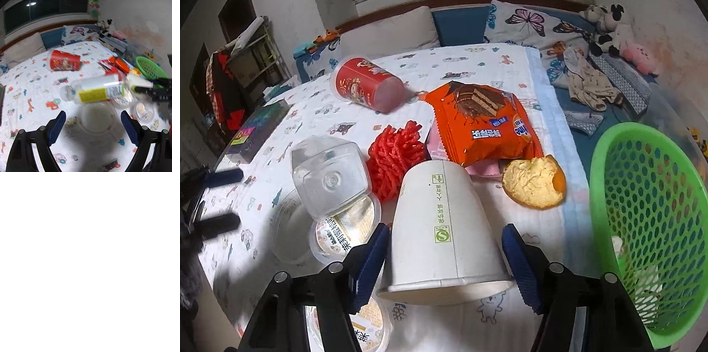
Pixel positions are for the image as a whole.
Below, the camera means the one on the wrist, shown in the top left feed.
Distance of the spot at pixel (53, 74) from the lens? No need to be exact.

The spot at pixel (53, 74) lies at roughly 30 centimetres from the camera.

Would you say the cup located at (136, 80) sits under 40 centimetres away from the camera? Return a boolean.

True

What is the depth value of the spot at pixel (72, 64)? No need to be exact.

As far as I can tell, the spot at pixel (72, 64) is 27 centimetres from the camera.

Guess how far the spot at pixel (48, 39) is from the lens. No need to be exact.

The distance between the lens and the spot at pixel (48, 39) is 94 centimetres.

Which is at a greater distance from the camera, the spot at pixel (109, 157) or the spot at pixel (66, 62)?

Of the spot at pixel (109, 157) and the spot at pixel (66, 62), the more remote from the camera is the spot at pixel (66, 62).

